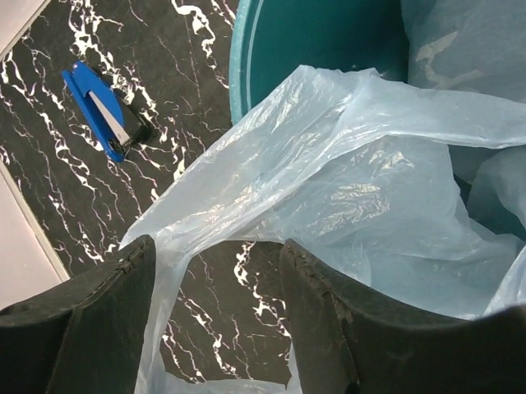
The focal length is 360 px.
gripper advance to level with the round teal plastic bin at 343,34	6 in
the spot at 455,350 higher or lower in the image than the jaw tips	lower
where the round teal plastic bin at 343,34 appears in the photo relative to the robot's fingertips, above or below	above
